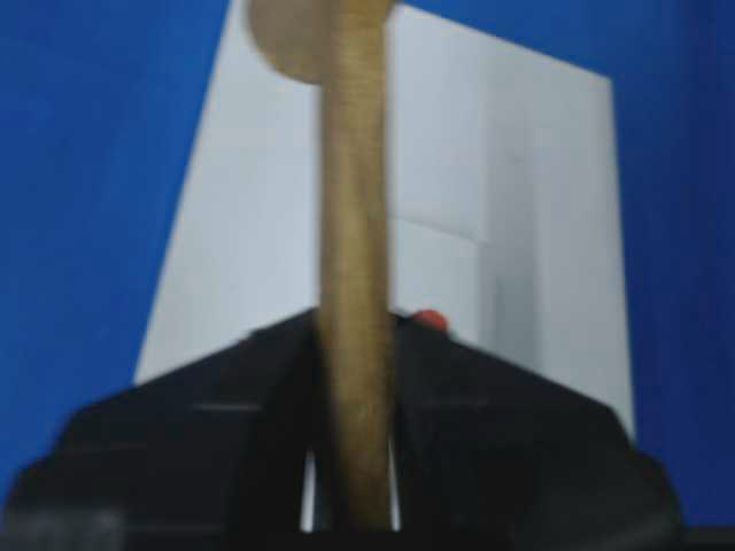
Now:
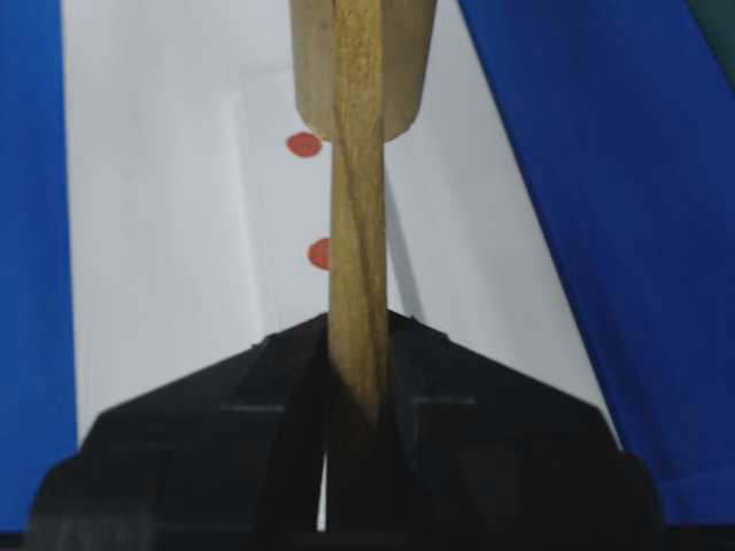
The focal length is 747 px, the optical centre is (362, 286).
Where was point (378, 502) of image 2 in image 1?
moved
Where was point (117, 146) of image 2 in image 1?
[208, 223]
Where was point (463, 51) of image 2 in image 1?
[600, 242]
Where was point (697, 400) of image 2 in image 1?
out of view
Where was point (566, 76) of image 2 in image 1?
[693, 308]
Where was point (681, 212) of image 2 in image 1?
out of view
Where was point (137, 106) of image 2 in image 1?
[243, 181]
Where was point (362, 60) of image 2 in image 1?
moved
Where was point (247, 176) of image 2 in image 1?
hidden
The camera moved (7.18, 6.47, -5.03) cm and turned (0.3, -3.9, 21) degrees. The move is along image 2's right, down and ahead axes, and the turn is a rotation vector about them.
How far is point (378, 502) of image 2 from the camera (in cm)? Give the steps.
Same point in image 1: it moved, so can't triangulate
Depth: about 11.8 cm
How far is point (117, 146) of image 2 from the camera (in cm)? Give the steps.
Same point in image 1: (208, 223)
Lens distortion: small
Corrected for the turn = (208, 223) rotated by (-0.3, 3.9, -21) degrees = (248, 277)
Parallax in x = 248 - 117 = 131 px
Pixels from centre = 248 - 362 = -114 px
Depth = (focal length * move right - pixels from centre * move ahead) / parallax = (747 * 7.18 - (-114) * (-5.03)) / 131 = (5363.46 - 573.42) / 131 = 4790.04 / 131 = 36.6 cm
